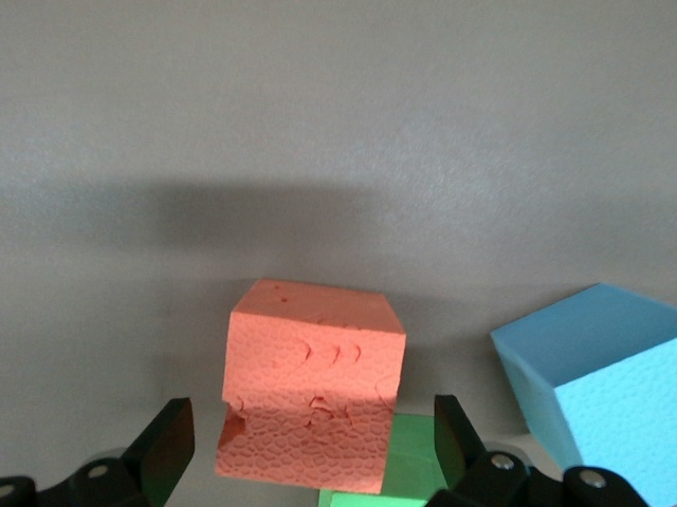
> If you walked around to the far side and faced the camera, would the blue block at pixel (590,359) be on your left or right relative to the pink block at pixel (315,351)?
left
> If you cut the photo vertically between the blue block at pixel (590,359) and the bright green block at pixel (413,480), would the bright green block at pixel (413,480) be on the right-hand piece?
no
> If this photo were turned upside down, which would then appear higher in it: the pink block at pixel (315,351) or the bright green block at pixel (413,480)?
the bright green block
